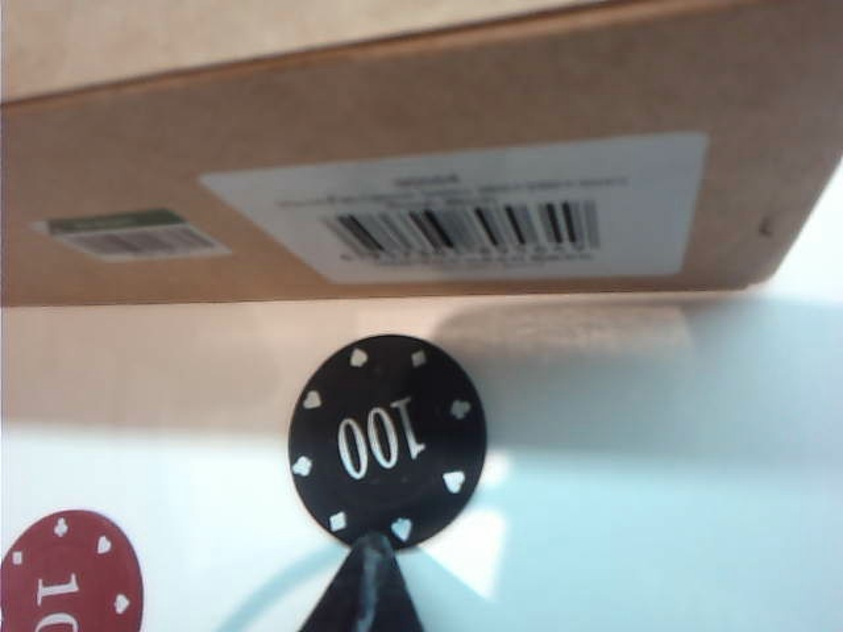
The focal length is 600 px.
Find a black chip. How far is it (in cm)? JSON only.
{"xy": [387, 431], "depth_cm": 11.3}
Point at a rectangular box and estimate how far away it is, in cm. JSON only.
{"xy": [648, 144], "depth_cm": 6.4}
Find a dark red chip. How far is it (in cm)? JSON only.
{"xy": [71, 572], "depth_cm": 12.5}
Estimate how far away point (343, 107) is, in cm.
6.2
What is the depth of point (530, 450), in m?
0.105
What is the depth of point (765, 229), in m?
0.080
